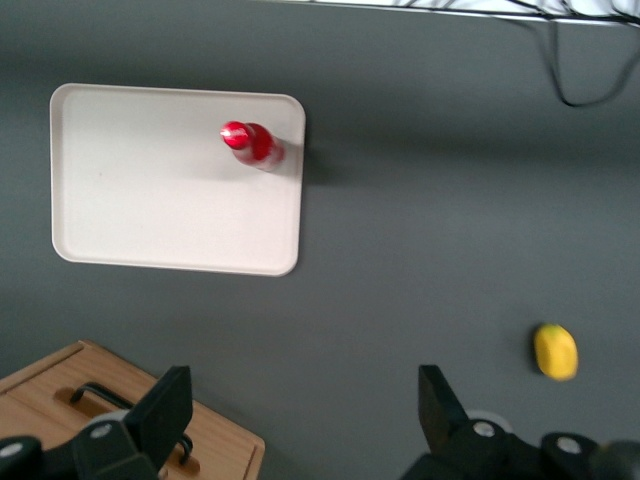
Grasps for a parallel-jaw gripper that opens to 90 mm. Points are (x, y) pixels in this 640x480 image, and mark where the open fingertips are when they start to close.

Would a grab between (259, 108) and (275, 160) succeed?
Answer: No

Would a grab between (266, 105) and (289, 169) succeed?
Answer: No

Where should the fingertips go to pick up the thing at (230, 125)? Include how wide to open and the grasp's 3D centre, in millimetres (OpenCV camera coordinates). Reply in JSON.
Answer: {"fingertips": [[233, 107], [259, 171]], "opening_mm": 73, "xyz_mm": [-85, -109, 417]}

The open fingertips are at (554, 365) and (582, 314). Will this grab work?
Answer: No

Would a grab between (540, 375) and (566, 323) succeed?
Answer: Yes

